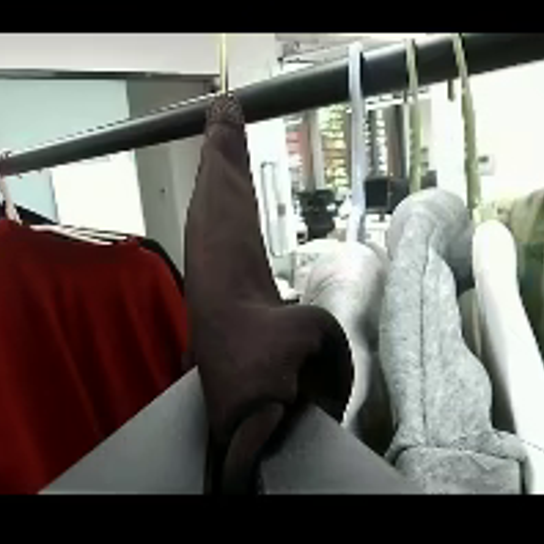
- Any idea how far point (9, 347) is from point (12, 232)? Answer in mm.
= 163
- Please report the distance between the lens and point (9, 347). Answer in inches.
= 33.7
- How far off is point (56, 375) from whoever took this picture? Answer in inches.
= 34.9
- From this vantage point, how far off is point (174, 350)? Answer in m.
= 1.064
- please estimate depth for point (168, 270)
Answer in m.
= 1.093
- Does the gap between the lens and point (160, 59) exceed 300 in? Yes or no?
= No
